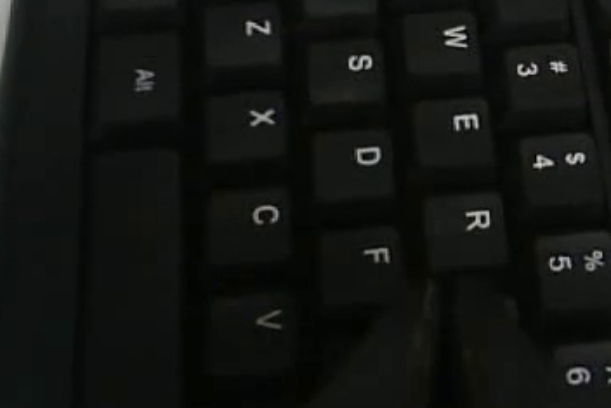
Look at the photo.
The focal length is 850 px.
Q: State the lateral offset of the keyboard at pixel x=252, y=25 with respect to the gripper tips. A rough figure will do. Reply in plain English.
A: Measured sideways from the fingers, the position of the keyboard at pixel x=252, y=25 is 4 cm left.
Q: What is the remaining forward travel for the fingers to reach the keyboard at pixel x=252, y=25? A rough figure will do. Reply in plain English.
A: The gripper's remaining advance to be level with the keyboard at pixel x=252, y=25 is 6 cm.
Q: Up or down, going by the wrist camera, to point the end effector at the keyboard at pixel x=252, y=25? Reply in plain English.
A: To point straight at the keyboard at pixel x=252, y=25, the robot's hand shifts in its camera picture up.
